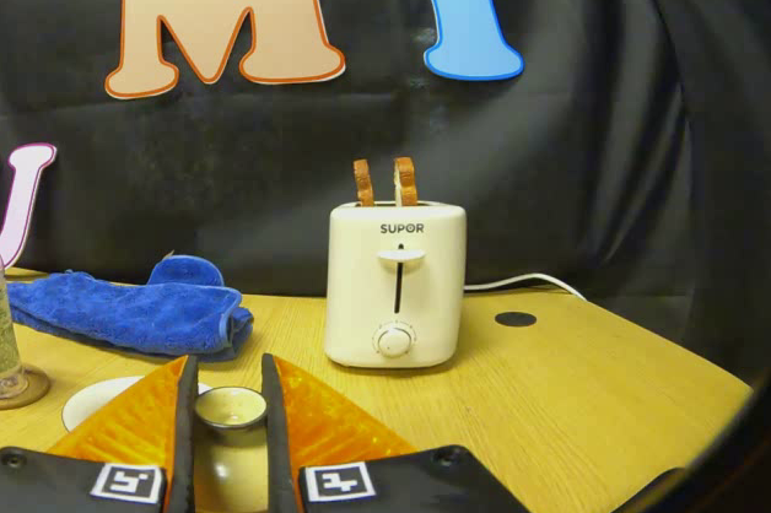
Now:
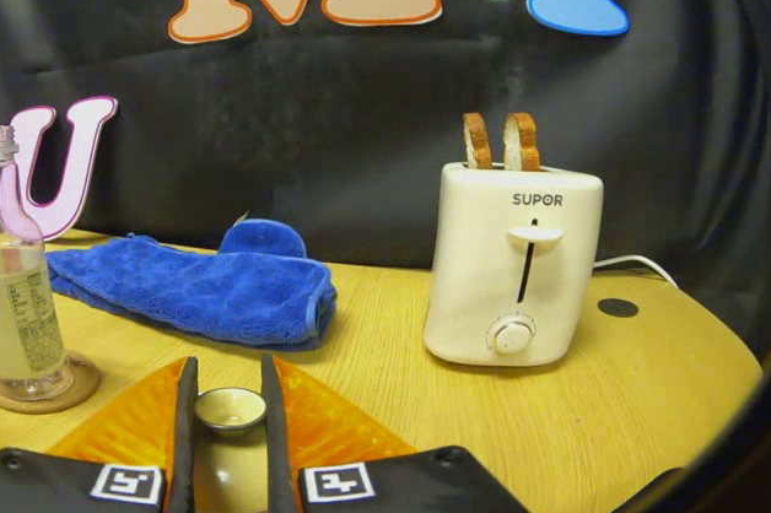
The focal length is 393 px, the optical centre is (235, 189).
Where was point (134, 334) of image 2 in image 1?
[75, 350]
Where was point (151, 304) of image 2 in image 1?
[90, 325]
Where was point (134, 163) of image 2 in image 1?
[70, 208]
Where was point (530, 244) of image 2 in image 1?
[399, 264]
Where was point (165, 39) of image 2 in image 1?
[101, 94]
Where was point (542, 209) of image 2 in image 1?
[406, 235]
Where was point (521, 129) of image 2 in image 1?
[401, 171]
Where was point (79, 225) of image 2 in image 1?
[19, 263]
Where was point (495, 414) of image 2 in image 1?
[389, 408]
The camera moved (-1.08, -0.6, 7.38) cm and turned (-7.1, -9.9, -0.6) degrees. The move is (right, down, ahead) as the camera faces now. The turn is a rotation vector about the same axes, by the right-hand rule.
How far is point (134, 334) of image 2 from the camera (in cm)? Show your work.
Same point in image 1: (75, 350)
Lens distortion: too large to triangulate
Depth by eye ≈ 34.5 cm
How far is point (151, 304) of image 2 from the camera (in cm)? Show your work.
Same point in image 1: (90, 325)
Lens distortion: too large to triangulate
Depth by eye ≈ 35.4 cm
